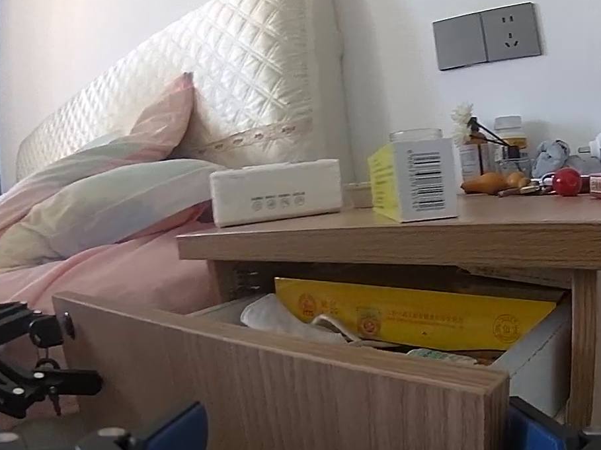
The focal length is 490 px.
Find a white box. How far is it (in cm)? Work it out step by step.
Position in the image: (277, 189)
Opposite edges: (211, 200), (341, 183)
Size in the image = √((341 − 211)² + (200 − 183)²) = 131 px
Actual size ≈ 13.7 cm
Distance from the camera = focal length × actual size / size in the image = 490 × 13.7 / 131 = 51.2 cm
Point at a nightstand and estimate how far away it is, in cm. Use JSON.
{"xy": [406, 240], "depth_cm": 30.4}
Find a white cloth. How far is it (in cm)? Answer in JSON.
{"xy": [273, 315], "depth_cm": 43.0}
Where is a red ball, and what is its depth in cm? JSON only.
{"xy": [566, 181], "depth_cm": 44.7}
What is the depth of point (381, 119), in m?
0.821
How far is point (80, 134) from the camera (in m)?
1.272
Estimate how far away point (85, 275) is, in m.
0.513
